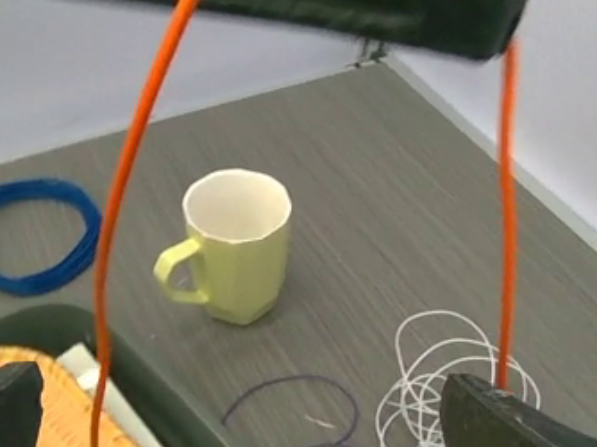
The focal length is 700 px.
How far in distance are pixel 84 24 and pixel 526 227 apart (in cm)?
50.7

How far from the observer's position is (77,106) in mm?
819

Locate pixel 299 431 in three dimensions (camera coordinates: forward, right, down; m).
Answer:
(0.520, 0.001, 0.158)

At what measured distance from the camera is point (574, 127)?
28.20 inches

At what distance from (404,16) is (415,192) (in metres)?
0.633

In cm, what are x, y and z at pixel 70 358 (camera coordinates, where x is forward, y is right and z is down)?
(51.1, -17.2, 10.2)

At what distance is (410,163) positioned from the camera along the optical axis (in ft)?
2.523

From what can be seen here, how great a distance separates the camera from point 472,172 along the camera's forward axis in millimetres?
763

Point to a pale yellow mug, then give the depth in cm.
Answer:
(236, 244), 51.0 cm

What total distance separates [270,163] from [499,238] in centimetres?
24.6

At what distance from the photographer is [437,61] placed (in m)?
0.872

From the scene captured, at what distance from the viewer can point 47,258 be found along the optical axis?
636mm

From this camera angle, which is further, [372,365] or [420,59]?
[420,59]

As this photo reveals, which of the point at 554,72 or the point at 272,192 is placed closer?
the point at 272,192

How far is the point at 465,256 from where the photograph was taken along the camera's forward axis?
0.668m

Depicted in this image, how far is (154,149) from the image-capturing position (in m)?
0.768

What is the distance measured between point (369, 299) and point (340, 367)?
8.0 centimetres

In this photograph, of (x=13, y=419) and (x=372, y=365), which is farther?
(x=372, y=365)

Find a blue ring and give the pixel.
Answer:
(25, 226)
